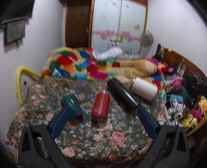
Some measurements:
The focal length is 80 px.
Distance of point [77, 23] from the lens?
76.5 inches
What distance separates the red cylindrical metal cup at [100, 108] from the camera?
10.3 inches
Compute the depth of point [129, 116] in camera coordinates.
11.7 inches
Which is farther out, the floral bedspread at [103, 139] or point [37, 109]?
point [37, 109]
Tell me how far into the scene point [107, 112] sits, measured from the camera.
10.7 inches
